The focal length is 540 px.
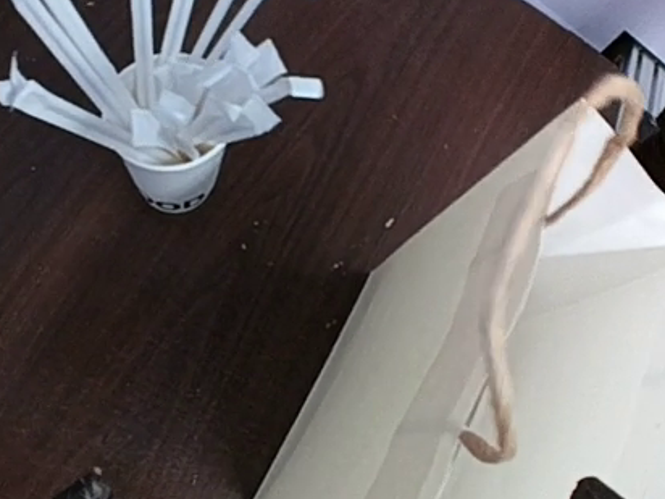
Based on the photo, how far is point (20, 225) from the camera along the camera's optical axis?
388 mm

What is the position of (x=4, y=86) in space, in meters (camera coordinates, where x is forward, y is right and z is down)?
(0.195, -0.140, -0.068)

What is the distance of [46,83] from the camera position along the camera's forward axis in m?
0.43

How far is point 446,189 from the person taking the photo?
19.00 inches

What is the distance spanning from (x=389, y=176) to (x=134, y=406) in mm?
285

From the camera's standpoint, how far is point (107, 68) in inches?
11.78

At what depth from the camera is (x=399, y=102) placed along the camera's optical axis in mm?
502

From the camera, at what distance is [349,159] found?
1.544 ft

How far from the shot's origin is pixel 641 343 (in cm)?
23.5

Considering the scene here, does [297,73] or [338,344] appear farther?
[297,73]

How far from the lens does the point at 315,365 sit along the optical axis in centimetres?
41.2

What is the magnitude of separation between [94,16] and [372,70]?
0.910 feet

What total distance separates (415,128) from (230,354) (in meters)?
0.27

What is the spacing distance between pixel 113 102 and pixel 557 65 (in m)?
0.49

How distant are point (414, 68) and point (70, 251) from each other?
1.191ft

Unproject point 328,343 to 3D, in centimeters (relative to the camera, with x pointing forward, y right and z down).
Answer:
(41.9, -0.3, 7.3)

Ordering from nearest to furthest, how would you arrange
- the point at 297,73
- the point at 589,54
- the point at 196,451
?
1. the point at 196,451
2. the point at 297,73
3. the point at 589,54

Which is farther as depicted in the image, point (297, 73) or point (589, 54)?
point (589, 54)

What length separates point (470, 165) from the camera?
0.50 meters

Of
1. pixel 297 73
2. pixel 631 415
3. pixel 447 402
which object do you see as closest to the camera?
pixel 447 402

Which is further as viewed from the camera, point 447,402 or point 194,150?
point 194,150

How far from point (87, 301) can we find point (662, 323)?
1.244ft

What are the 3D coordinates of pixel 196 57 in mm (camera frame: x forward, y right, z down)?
(334, -90, -125)
